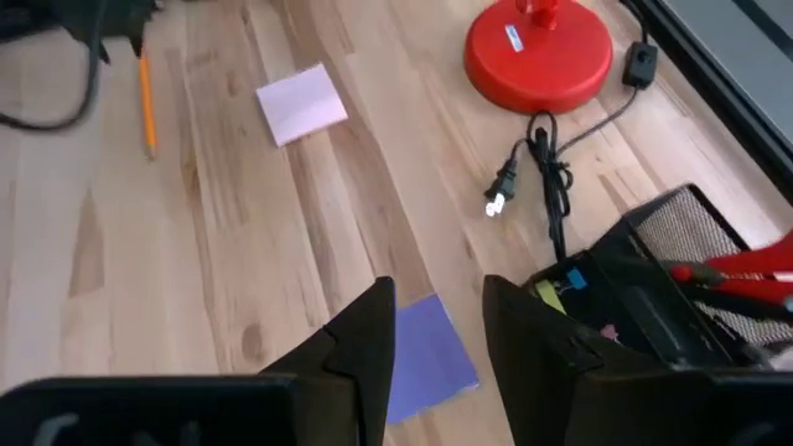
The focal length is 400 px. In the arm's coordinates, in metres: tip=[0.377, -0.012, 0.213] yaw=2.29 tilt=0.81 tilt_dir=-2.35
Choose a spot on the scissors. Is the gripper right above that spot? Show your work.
Scissors: pixel (744, 275)
Going straight down, the gripper lands at: (438, 370)
Error right in the image ≈ 0.178 m
Error up in the image ≈ 0.044 m
Image right, in the arm's axes = (cos(yaw), sin(yaw)) = (cos(2.29), sin(2.29)) = (-0.659, 0.752)
Image up, in the arm's axes = (-sin(yaw), cos(yaw)) = (-0.752, -0.659)
Move = error right × image right + error up × image up = 0.178 × (-0.659, 0.752) + 0.044 × (-0.752, -0.659) = (-0.150, 0.105) m
Goal = tip + move = (0.377, -0.012) + (-0.150, 0.105) = (0.227, 0.093) m
Length of the move = √((-0.150)² + 0.105²) = 0.183 m
Lined up (within 0.02 m)? 0.183 ≥ 0.02, so no
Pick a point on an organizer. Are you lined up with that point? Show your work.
Organizer: pixel (675, 279)
Going straight down, the gripper lands at: (438, 370)
Error right in the image ≈ 0.152 m
Error up in the image ≈ 0.048 m
Image right, in the arm's axes = (cos(yaw), sin(yaw)) = (cos(2.29), sin(2.29)) = (-0.659, 0.752)
Image up, in the arm's axes = (-sin(yaw), cos(yaw)) = (-0.752, -0.659)
Move = error right × image right + error up × image up = 0.152 × (-0.659, 0.752) + 0.048 × (-0.752, -0.659) = (-0.136, 0.083) m
Goal = tip + move = (0.377, -0.012) + (-0.136, 0.083) = (0.241, 0.071) m
Length of the move = √((-0.136)² + 0.083²) = 0.159 m
Lined up (within 0.02 m)? 0.159 ≥ 0.02, so no
